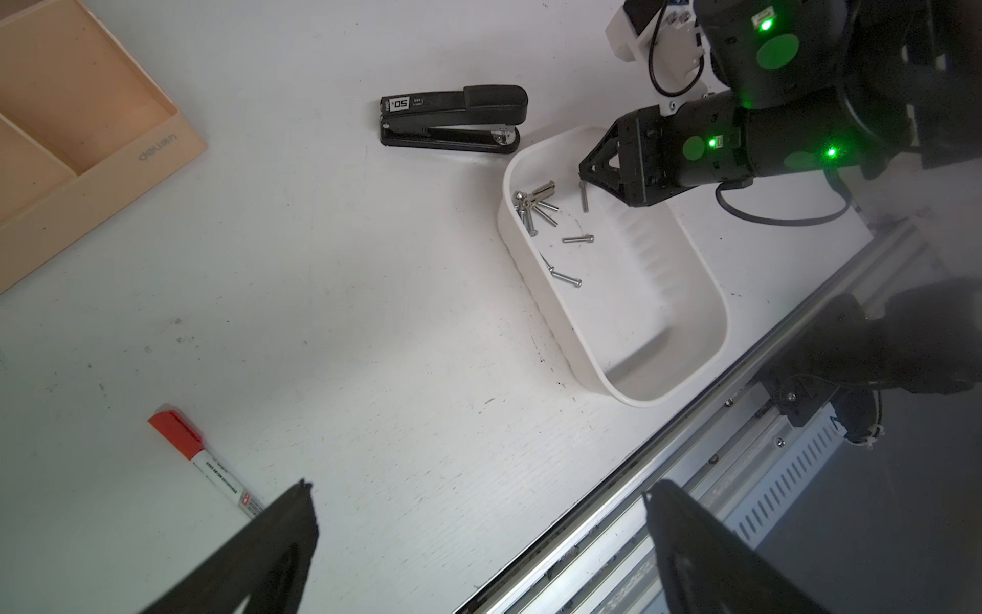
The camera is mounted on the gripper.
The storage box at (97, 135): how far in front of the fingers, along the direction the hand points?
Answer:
26.0 cm
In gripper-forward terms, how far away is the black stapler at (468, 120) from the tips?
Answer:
33.0 cm
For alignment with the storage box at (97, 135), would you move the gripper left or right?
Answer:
left
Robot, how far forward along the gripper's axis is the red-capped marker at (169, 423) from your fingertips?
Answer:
13.2 cm
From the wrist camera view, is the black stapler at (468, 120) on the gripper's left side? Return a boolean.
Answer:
true
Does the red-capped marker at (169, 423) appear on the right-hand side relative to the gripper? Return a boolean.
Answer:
false
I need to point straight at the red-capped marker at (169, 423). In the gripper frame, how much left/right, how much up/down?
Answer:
24.0 cm to the left; 10.6 cm down
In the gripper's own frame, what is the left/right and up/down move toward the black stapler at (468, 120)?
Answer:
1.7 cm to the left; 8.5 cm up
